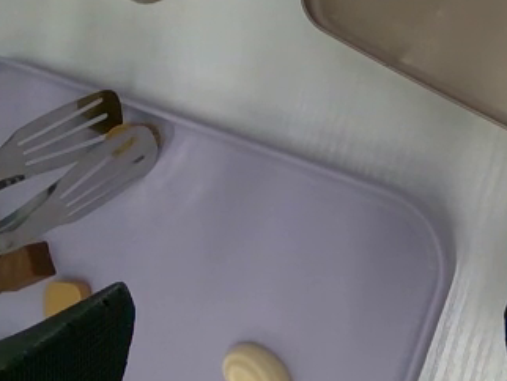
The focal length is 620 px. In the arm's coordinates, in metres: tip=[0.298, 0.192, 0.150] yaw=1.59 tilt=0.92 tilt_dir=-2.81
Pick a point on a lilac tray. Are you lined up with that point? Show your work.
Lilac tray: pixel (243, 243)
Where the gripper would land, going straight down: (434, 266)
Error right in the picture ≈ -0.095 m
Error up in the picture ≈ 0.009 m
Picture right, in the arm's axes = (cos(yaw), sin(yaw)) = (cos(1.59), sin(1.59)) = (-0.019, 1.000)
Picture up, in the arm's axes = (-sin(yaw), cos(yaw)) = (-1.000, -0.019)
Move = error right * picture right + error up * picture up = -0.095 * (-0.019, 1.000) + 0.009 * (-1.000, -0.019) = (-0.007, -0.095) m
Goal = tip + move = (0.298, 0.192) + (-0.007, -0.095) = (0.291, 0.097) m
Distance to move = sqrt((-0.007)^2 + (-0.095)^2) = 0.095 m
Lined up (within 0.02 m)? 0.095 >= 0.02, so no
